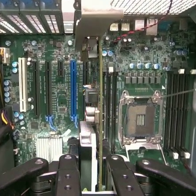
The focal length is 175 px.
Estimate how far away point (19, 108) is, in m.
0.286
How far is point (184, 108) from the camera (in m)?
0.297
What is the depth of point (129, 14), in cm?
24.6
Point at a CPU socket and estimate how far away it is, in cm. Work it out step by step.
Location: (142, 120)
Edges: (118, 119), (162, 119)
Span in the image = 162 - 118 = 44 px
Real span ≈ 7.7 cm
Distance from the camera = focal length · real span / span in the image = 175 · 7.7 / 44 = 30.6 cm
